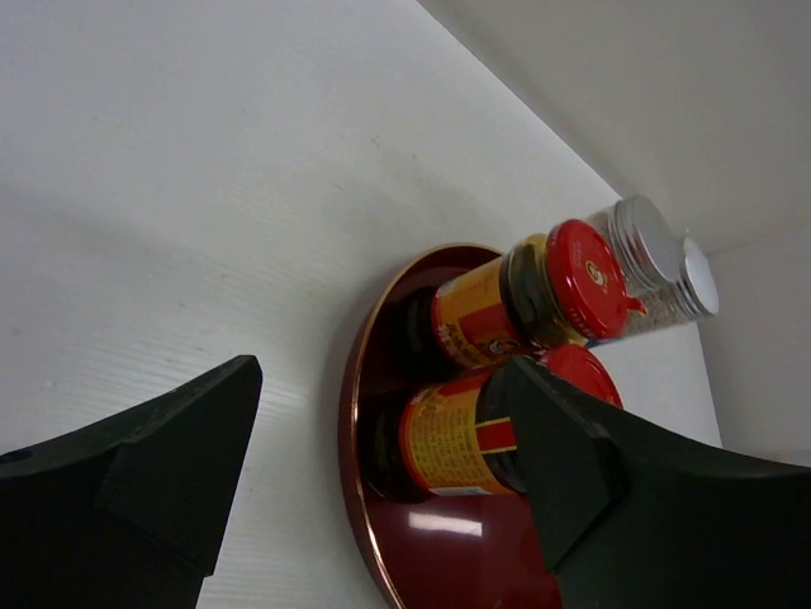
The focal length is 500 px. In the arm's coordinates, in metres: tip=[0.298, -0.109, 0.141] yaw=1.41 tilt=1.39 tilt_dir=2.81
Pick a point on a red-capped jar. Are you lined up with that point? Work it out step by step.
Red-capped jar: at (550, 294)
Where the gripper would land if it went straight down: (205, 433)
Error right in the image ≈ 0.107 m
Error up in the image ≈ 0.061 m
Image right, in the arm's axes = (cos(yaw), sin(yaw)) = (cos(1.41), sin(1.41)) = (0.160, 0.987)
Image up, in the arm's axes = (-sin(yaw), cos(yaw)) = (-0.987, 0.160)
Move = error right × image right + error up × image up = 0.107 × (0.160, 0.987) + 0.061 × (-0.987, 0.160) = (-0.043, 0.115) m
Target = tip + move = (0.298, -0.109) + (-0.043, 0.115) = (0.255, 0.006) m
Length of the move = √((-0.043)² + 0.115²) = 0.123 m
Lined up (within 0.02 m)? 0.123 ≥ 0.02, so no
